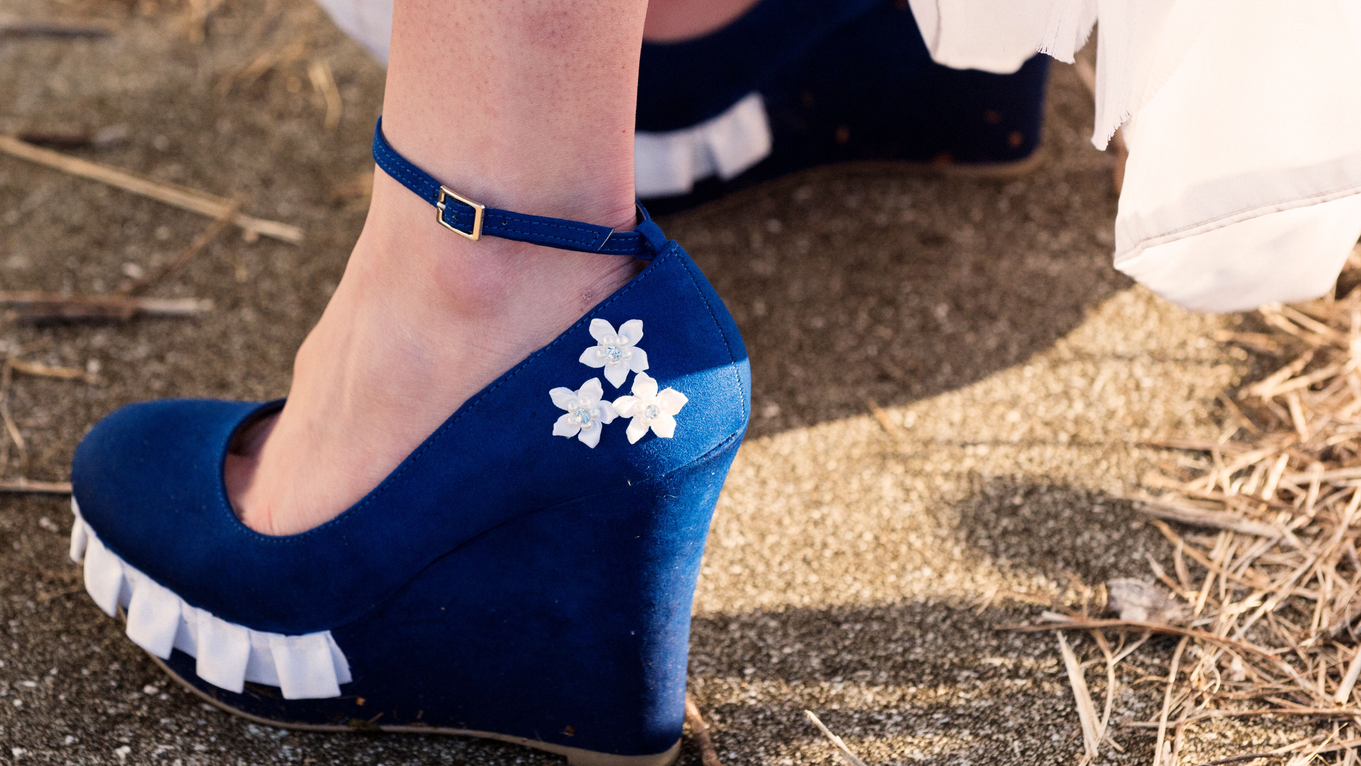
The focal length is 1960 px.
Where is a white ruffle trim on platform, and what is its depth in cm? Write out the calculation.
Location: (206, 630)
Edges: (68, 553), (340, 694)
Apparent size = √((340 - 68)² + (694 - 553)²) = 306 px
True size ≈ 10.3 cm
Depth = focal length · true size / apparent size = 1960 · 10.3 / 306 = 66.0 cm
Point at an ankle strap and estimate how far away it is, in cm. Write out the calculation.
Location: (511, 222)
Edges: (370, 153), (657, 256)
Apparent size = √((657 - 370)² + (256 - 153)²) = 305 px
True size ≈ 9.3 cm
Depth = focal length · true size / apparent size = 1960 · 9.3 / 305 = 59.8 cm
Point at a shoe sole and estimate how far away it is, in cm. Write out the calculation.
Location: (368, 728)
Edges: (149, 655), (669, 765)
Apparent size = √((669 - 149)² + (765 - 655)²) = 532 px
True size ≈ 17.7 cm
Depth = focal length · true size / apparent size = 1960 · 17.7 / 532 = 65.2 cm
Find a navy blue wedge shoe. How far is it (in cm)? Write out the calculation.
Location: (451, 535)
Edges: (129, 626), (732, 449)
Apparent size = √((732 - 129)² + (626 - 449)²) = 628 px
True size ≈ 20.3 cm
Depth = focal length · true size / apparent size = 1960 · 20.3 / 628 = 63.4 cm
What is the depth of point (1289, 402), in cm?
77.2
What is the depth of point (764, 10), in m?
0.84
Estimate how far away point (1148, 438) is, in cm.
76.8
